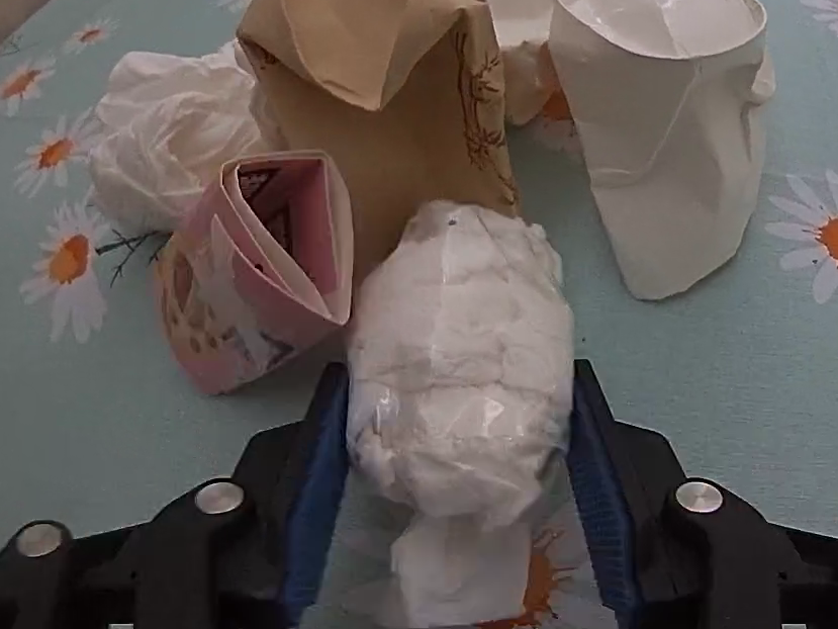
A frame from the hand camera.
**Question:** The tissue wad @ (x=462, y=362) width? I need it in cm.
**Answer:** 3.9

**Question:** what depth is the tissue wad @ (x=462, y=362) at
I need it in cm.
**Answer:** 10.5

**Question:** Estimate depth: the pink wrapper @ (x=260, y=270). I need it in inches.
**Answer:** 4.5

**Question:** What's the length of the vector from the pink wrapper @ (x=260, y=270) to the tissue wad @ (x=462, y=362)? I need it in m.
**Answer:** 0.042

